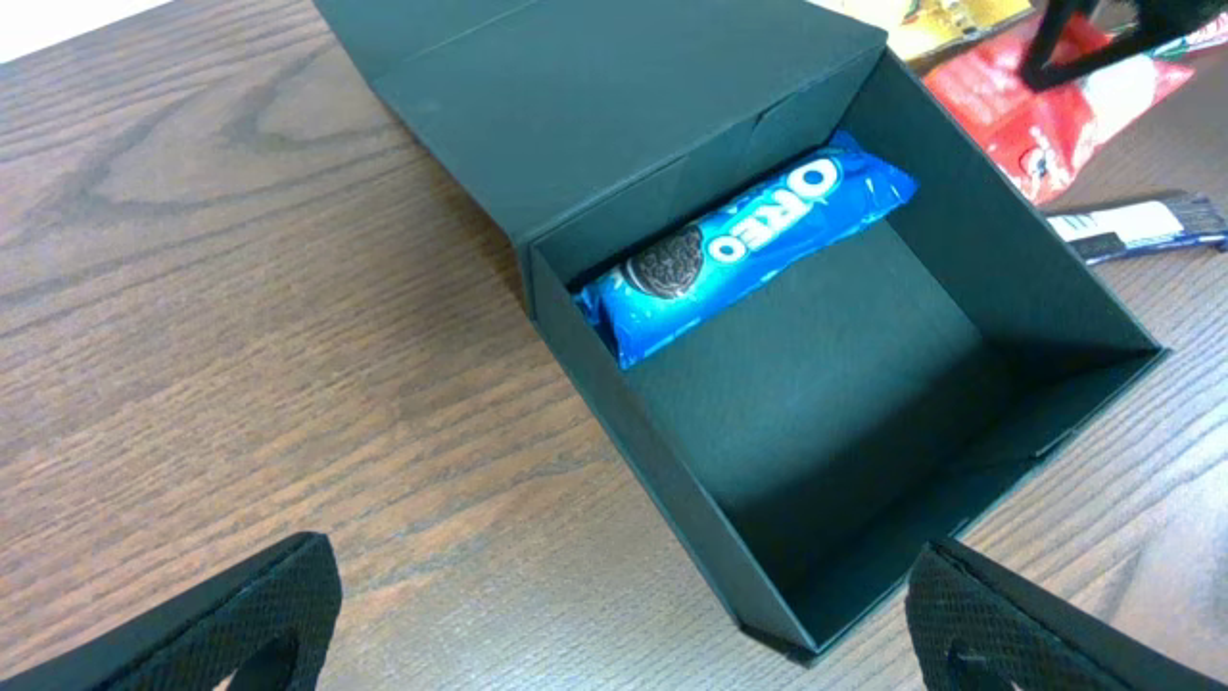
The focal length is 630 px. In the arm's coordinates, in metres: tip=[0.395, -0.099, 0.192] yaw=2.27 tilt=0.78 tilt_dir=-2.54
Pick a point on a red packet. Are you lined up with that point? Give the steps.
Red packet: at (1042, 131)
Going straight down, the gripper lands at: (575, 557)
Offset right in the picture: about 0.244 m
Offset up in the picture: about 0.217 m
Picture right, in the arm's axes = (cos(yaw), sin(yaw)) = (cos(2.27), sin(2.27)) = (-0.644, 0.765)
Picture up, in the arm's axes = (-sin(yaw), cos(yaw)) = (-0.765, -0.644)
Move = offset right * picture right + offset up * picture up = 0.244 * (-0.644, 0.765) + 0.217 * (-0.765, -0.644) = (-0.323, 0.047) m
Goal = tip + move = (0.395, -0.099) + (-0.323, 0.047) = (0.072, -0.052) m
Length of the move = sqrt((-0.323)^2 + 0.047^2) = 0.326 m
Lined up (within 0.02 m)? 0.326 >= 0.02, so no
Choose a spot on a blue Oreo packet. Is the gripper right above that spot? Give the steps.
Blue Oreo packet: at (841, 189)
Going straight down, the gripper lands at: (575, 557)
Offset right in the picture: about 0.125 m
Offset up in the picture: about 0.172 m
Picture right, in the arm's axes = (cos(yaw), sin(yaw)) = (cos(2.27), sin(2.27)) = (-0.644, 0.765)
Picture up, in the arm's axes = (-sin(yaw), cos(yaw)) = (-0.765, -0.644)
Move = offset right * picture right + offset up * picture up = 0.125 * (-0.644, 0.765) + 0.172 * (-0.765, -0.644) = (-0.212, -0.015) m
Goal = tip + move = (0.395, -0.099) + (-0.212, -0.015) = (0.183, -0.114) m
Length of the move = sqrt((-0.212)^2 + (-0.015)^2) = 0.213 m
Lined up (within 0.02 m)? 0.213 >= 0.02, so no
